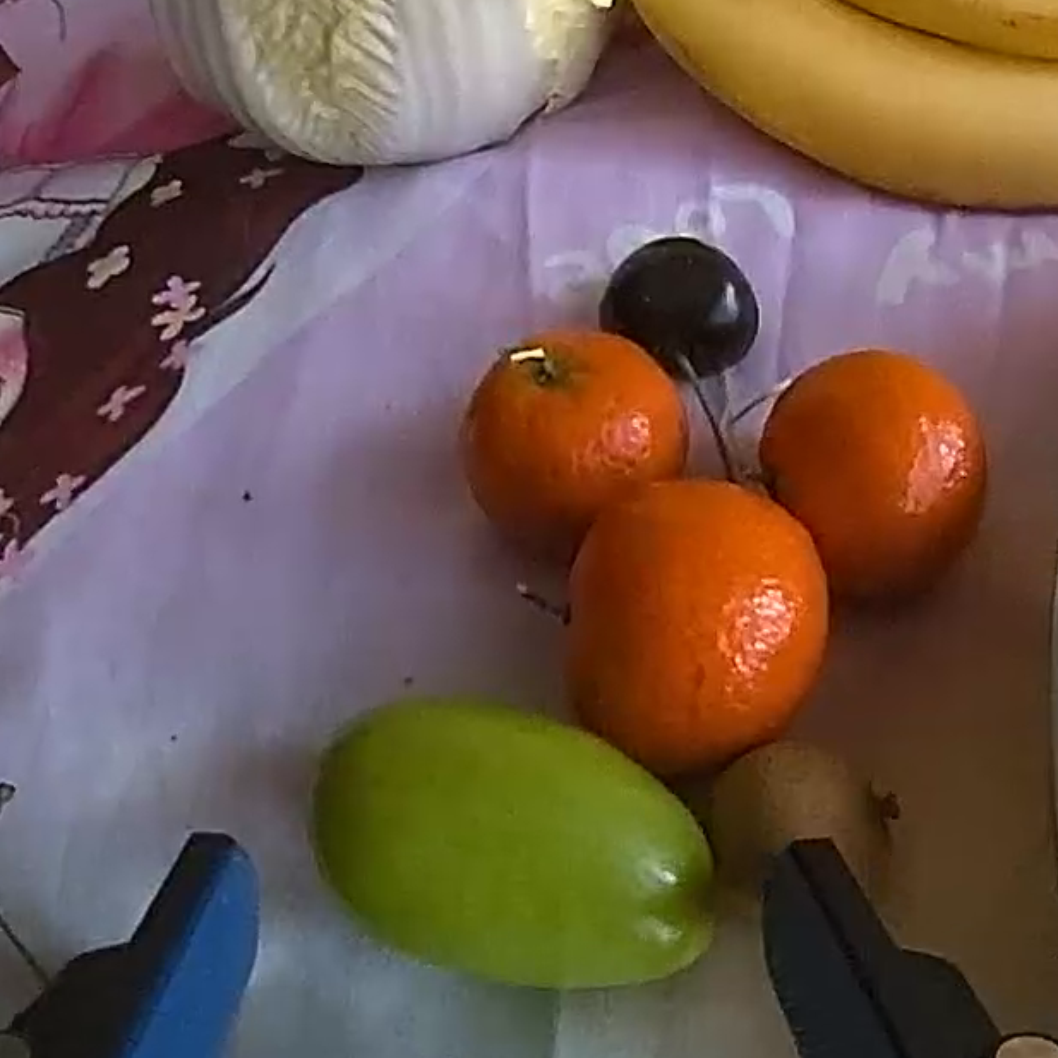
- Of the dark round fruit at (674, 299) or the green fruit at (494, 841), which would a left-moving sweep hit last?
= the green fruit
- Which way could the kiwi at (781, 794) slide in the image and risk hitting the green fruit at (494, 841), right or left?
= left
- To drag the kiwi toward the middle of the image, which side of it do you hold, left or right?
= left
